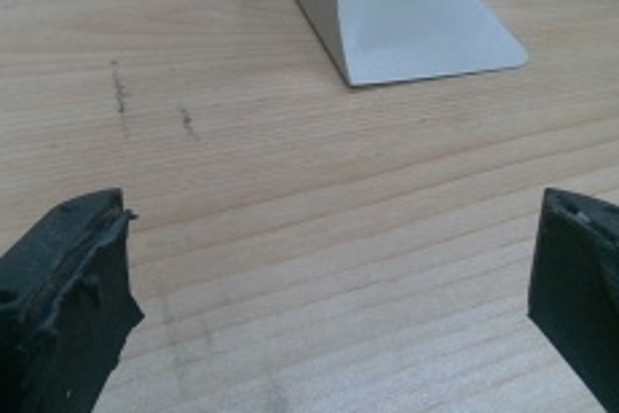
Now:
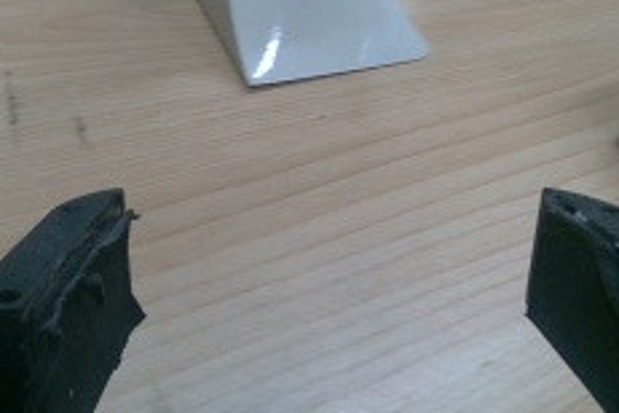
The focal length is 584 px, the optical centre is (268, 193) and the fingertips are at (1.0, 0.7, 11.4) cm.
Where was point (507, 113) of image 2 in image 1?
[612, 125]
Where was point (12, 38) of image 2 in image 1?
[116, 29]
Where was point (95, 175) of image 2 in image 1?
[203, 166]
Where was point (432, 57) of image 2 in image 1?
[532, 65]
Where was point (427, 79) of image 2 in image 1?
[527, 86]
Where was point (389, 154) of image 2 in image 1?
[492, 160]
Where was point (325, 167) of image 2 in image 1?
[429, 170]
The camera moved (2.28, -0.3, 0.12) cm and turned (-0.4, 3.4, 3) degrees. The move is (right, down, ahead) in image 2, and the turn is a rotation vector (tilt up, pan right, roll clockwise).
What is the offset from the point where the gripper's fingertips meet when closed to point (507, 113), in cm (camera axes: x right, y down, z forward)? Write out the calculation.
Match in image 1: (612, 125)
Lens distortion: small
Corrected for the turn = (612, 125) rotated by (0.4, -3.4, -3) degrees = (563, 107)
Disparity in x = 563 - 507 = 56 px
Pixels from centre = 563 - 268 = 295 px
Depth = (focal length * move right - pixels from centre * move ahead) / disparity = (584 * 2.28 - 295 * 0.12) / 56 = (1331.52 - 35.4) / 56 = 1296.12 / 56 = 23.1 cm
Right of the camera = (x - centre x) * depth / focal length = (507 - 268) * 23.1 / 584 = 9.5 cm
Down from the camera = (y - centre y) * depth / focal length = (113 - 193) * 23.1 / 584 = -3.2 cm
From the fingertips = (right, down, depth) - fingertips = (9.5, -3.2, 23.1) - (1.0, 0.7, 11.4) = (8.5, -3.9, 11.7) cm
Is that point where the fingertips would close? no
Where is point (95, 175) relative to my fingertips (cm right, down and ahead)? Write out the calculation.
Match in image 1: (203, 166)
Lens distortion: small
Corrected for the turn = (203, 166) rotated by (0.4, -3.4, -3) degrees = (166, 166)
Disparity in x = 166 - 95 = 71 px
Pixels from centre = 166 - 268 = -102 px
Depth = (focal length * move right - pixels from centre * move ahead) / disparity = (584 * 2.28 - (-102) * 0.12) / 71 = (1331.52 - (-12.24)) / 71 = 1343.76 / 71 = 18.9 cm
Right of the camera = (x - centre x) * depth / focal length = (95 - 268) * 18.9 / 584 = -5.6 cm
Down from the camera = (y - centre y) * depth / focal length = (175 - 193) * 18.9 / 584 = -0.6 cm
From the fingertips = (right, down, depth) - fingertips = (-5.6, -0.6, 18.9) - (1.0, 0.7, 11.4) = (-6.6, -1.3, 7.5) cm
Is that point where the fingertips would close? no
